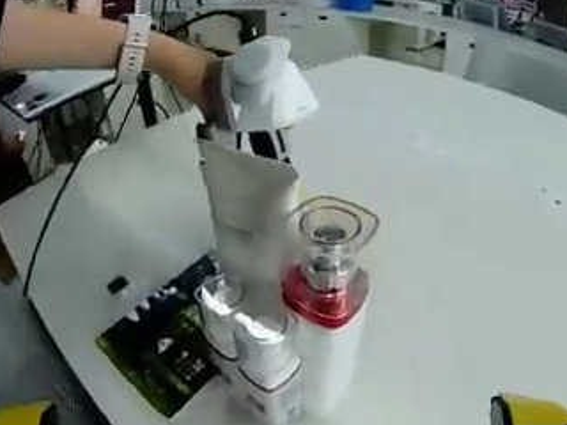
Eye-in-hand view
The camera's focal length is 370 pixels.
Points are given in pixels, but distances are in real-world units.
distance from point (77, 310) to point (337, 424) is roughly 27.0 centimetres
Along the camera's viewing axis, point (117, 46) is 26.0 centimetres out.
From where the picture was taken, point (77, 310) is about 32.6 centimetres away.
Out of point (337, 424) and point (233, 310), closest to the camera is point (233, 310).
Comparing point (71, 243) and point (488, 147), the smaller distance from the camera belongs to point (71, 243).
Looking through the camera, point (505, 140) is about 63.2 centimetres away.
